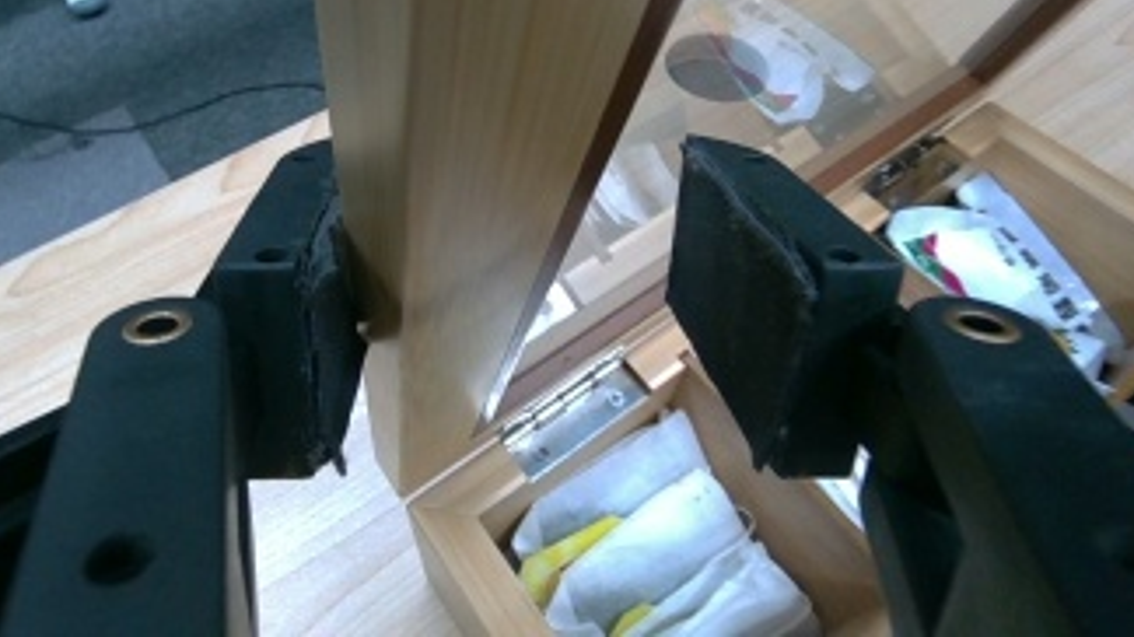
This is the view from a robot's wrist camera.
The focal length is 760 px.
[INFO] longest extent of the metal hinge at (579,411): 4 cm
